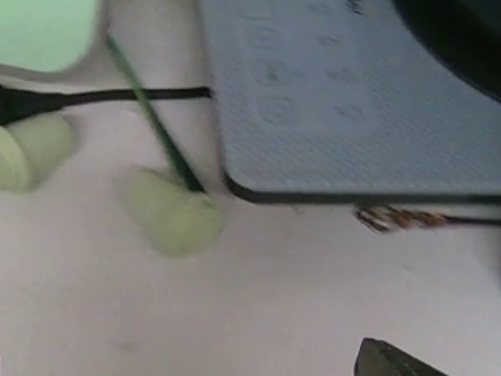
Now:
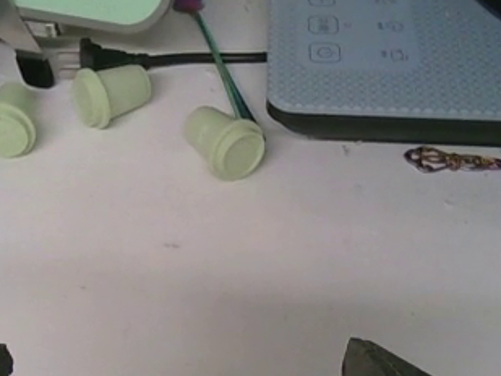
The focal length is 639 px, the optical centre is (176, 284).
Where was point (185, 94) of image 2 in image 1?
[109, 142]
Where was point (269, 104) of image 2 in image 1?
[229, 177]
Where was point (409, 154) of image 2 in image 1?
[360, 213]
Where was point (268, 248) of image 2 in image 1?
[234, 342]
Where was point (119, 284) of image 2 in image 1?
out of view
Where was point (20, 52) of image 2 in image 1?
out of view
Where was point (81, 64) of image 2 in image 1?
out of view
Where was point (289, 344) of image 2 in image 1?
out of view
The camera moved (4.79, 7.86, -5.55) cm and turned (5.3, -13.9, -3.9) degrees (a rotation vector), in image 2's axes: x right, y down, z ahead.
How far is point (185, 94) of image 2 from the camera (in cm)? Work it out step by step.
Same point in image 1: (109, 142)
Lens distortion: small
With the camera's turn undone = (109, 142) rotated by (-5.3, 13.9, 3.9) degrees = (272, 204)
Shift in y = 204 - 94 = 110 px
Pixels from centre = 204 - 284 = -80 px
Depth = (focal length * move down - pixels from centre * move ahead) / shift = (639 * 7.86 - (-80) * (-5.55)) / 110 = (5022.54 - 444) / 110 = 4578.54 / 110 = 41.6 cm
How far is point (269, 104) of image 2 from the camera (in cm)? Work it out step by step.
Same point in image 1: (229, 177)
Lens distortion: small
With the camera's turn undone = (229, 177) rotated by (-5.3, 13.9, 3.9) degrees = (396, 243)
Shift in y = 243 - 104 = 139 px
Pixels from centre = 243 - 284 = -41 px
Depth = (focal length * move down - pixels from centre * move ahead) / shift = (639 * 7.86 - (-41) * (-5.55)) / 139 = (5022.54 - 227.55) / 139 = 4794.99 / 139 = 34.5 cm
